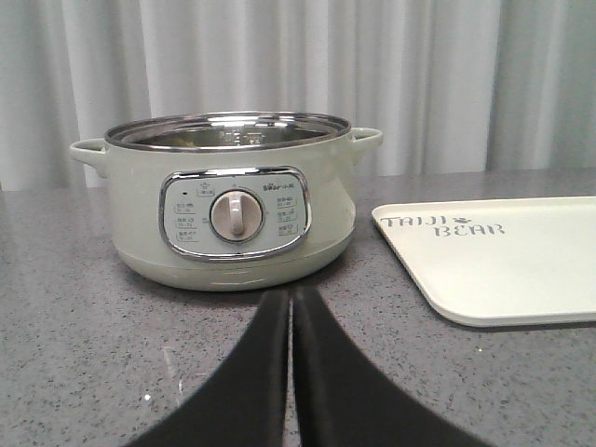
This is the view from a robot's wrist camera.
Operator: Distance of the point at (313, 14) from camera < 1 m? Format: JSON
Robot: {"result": true}
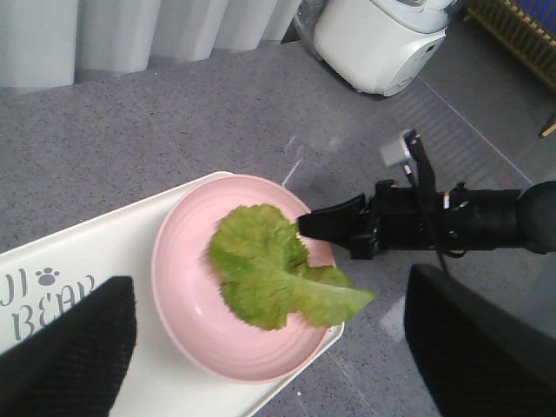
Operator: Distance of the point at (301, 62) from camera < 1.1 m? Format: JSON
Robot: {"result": true}
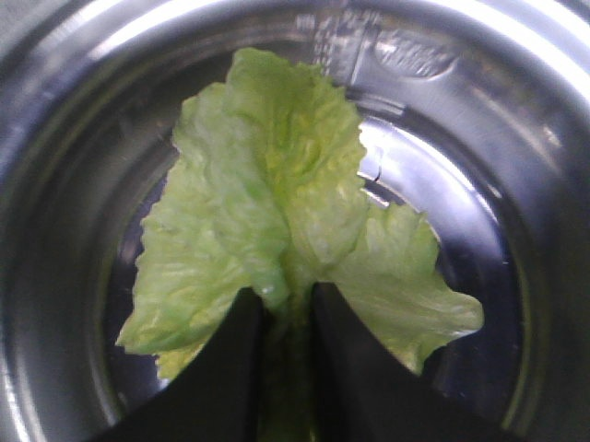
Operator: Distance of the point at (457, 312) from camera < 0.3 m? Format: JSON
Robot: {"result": true}
